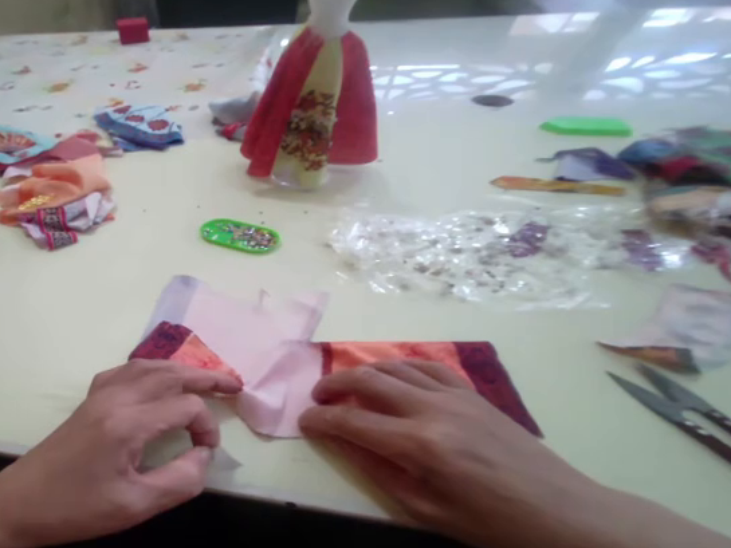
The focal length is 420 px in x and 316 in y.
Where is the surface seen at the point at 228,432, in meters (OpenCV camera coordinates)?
(-0.078, 0.130, 0.244)

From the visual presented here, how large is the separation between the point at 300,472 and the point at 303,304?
15.7 cm

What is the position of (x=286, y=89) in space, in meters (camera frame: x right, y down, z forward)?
(-0.069, -0.220, 0.393)

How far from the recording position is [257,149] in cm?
42.6

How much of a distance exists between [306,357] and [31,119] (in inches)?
25.83

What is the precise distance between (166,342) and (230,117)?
1.455 ft

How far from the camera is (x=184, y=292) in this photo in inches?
12.79

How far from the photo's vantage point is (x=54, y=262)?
32.1 cm

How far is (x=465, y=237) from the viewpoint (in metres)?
0.451

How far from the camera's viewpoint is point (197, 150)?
517 millimetres

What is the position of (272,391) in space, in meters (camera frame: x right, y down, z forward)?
(-0.056, 0.102, 0.268)

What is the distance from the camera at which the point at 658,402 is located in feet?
1.140

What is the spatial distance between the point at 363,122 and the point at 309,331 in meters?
0.298

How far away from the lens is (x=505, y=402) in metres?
0.317

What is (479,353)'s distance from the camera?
338 millimetres

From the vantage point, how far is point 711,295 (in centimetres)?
44.6

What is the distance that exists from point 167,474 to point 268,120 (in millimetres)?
399
